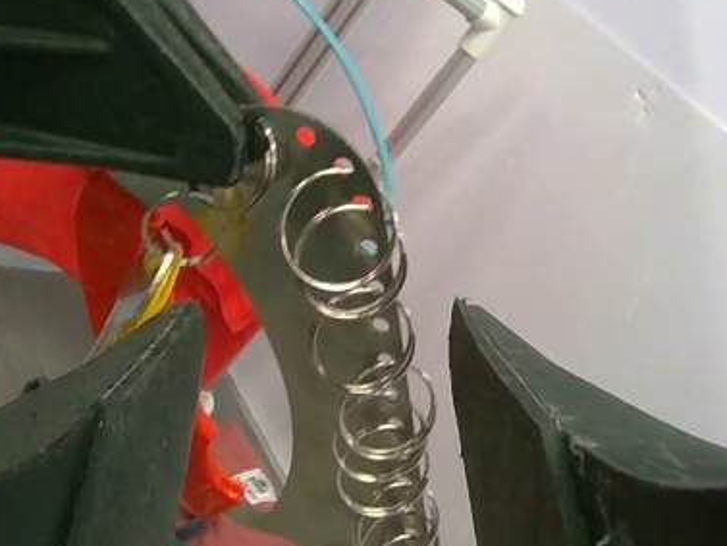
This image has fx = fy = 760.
Need to know the nearer one: the spot at pixel (x=515, y=518) or the spot at pixel (x=378, y=442). Tell me briefly.
The spot at pixel (x=515, y=518).
Give the depth of the spot at pixel (x=484, y=31) relative to the camera. Tell me briefly.
Somewhere near 63.8 centimetres.
please estimate depth for the spot at pixel (x=423, y=170)
Answer in a sentence.
It's 82.7 centimetres away.
In this image, which is closer: the spot at pixel (x=546, y=191) or the spot at pixel (x=396, y=469)? Answer in a sentence.
Pretty sure it's the spot at pixel (x=396, y=469).
Is the spot at pixel (x=616, y=537) less than 20 centimetres away from where the picture was taken? Yes or no?
yes
The spot at pixel (x=484, y=31) is how far from the spot at pixel (x=378, y=442)? Tell me briefly.
Best guess: 53.3 centimetres.
